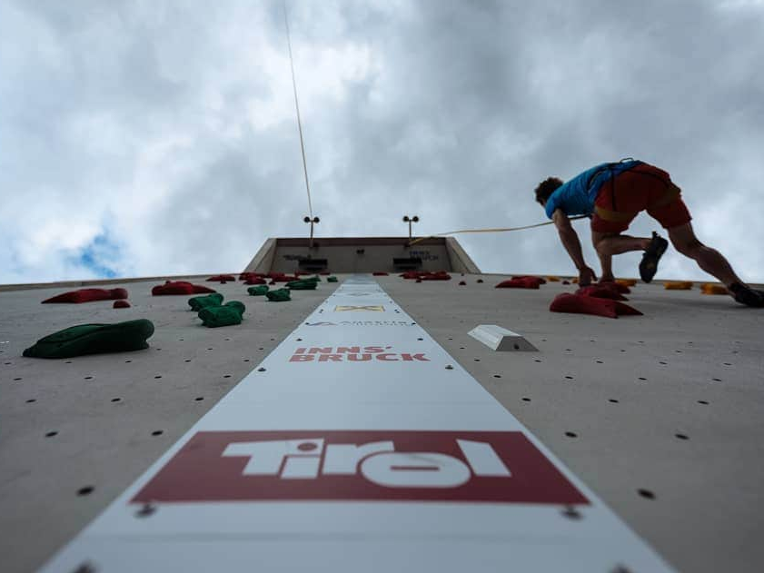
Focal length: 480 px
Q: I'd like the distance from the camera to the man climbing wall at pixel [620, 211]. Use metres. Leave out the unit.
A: 2.04
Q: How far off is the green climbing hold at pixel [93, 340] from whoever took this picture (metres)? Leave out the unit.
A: 1.05
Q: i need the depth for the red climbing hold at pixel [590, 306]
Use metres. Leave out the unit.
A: 1.59
